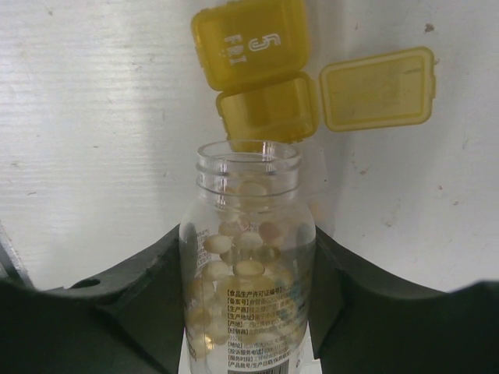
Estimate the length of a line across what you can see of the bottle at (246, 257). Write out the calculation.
Real span ≈ 4.8 cm
Opposite edges: (180, 257), (313, 257)
Apparent span = 313 - 180 = 133 px
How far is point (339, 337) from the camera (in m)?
0.083
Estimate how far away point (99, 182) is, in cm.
16.7
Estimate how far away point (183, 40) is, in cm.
13.2
